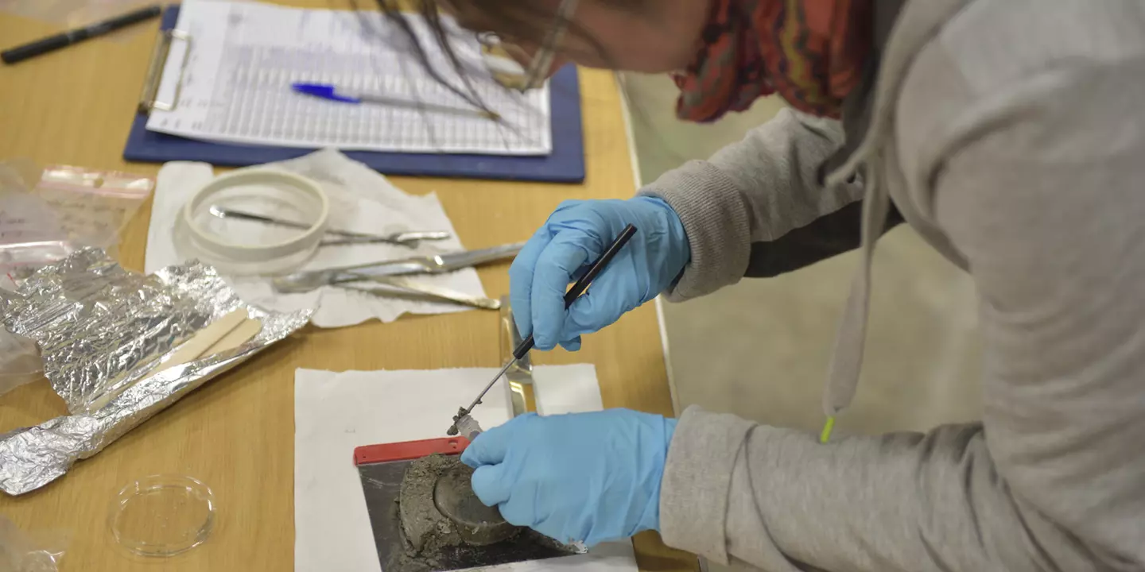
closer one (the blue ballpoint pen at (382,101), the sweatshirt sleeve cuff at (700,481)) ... The sweatshirt sleeve cuff.
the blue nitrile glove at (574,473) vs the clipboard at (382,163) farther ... The clipboard.
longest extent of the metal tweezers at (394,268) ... 0.158 metres.
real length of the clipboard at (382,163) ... 0.314 metres.
